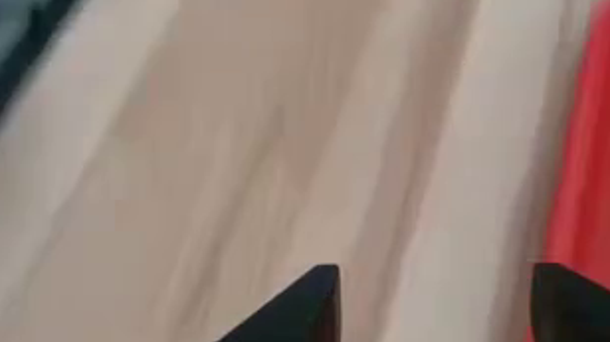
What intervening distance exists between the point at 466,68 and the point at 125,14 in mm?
170

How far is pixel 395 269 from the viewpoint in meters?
0.254

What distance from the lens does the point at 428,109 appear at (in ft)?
0.955

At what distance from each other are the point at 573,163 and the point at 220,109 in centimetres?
15.6

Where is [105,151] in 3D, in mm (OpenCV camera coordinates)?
(-86, -8, 289)

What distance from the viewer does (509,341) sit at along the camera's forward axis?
0.776 feet

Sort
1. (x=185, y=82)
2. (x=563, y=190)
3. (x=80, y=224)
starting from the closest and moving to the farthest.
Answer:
(x=563, y=190)
(x=80, y=224)
(x=185, y=82)

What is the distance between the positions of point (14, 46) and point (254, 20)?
0.372 feet

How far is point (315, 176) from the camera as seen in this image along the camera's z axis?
10.92 inches

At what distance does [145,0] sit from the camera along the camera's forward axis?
0.332m

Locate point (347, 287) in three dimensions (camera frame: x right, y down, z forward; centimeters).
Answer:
(1.7, 4.6, 25.2)

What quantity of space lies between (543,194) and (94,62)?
21.6cm

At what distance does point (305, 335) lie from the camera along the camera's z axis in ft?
0.251

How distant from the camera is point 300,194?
273 millimetres

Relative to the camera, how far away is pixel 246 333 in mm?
78

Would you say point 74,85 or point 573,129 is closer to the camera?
point 573,129

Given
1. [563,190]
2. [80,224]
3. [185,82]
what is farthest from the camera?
[185,82]

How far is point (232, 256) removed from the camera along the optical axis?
0.262 meters

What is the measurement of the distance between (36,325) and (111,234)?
0.044m

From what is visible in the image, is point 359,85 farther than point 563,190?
Yes

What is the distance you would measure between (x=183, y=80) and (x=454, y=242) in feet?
0.479

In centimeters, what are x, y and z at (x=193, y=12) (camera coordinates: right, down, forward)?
(-5.5, -7.9, 32.7)

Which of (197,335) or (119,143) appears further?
(119,143)
